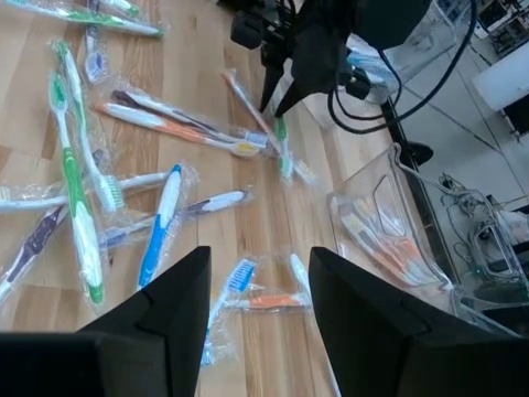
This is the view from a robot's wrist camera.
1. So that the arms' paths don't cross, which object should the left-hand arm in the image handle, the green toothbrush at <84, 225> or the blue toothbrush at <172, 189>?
The green toothbrush.
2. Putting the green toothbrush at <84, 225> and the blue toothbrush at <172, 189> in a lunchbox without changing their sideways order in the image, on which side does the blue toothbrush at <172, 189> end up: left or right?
Right.
